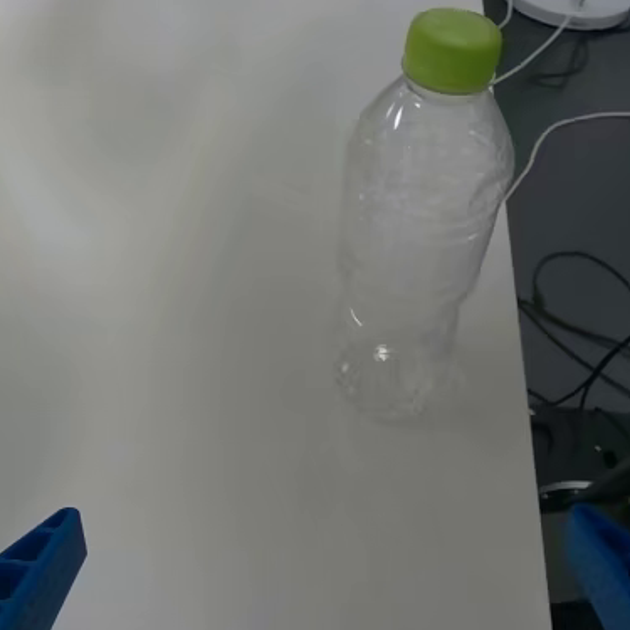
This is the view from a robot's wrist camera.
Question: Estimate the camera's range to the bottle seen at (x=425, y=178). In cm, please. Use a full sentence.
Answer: The bottle seen at (x=425, y=178) sits 23.3 cm from the camera.

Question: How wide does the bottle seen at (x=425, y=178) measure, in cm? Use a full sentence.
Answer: The bottle seen at (x=425, y=178) has a width of 6.0 cm.

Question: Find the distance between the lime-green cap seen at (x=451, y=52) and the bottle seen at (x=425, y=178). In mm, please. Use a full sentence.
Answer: The segment joining the lime-green cap seen at (x=451, y=52) and the bottle seen at (x=425, y=178) has a length of 43 mm.

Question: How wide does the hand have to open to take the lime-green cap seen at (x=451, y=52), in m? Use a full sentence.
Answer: To fit around the lime-green cap seen at (x=451, y=52), the fingers should spread 0.030 m.

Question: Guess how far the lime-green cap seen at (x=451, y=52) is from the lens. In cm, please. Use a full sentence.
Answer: Relative to the camera, the lime-green cap seen at (x=451, y=52) sits at a depth of 20.8 cm.

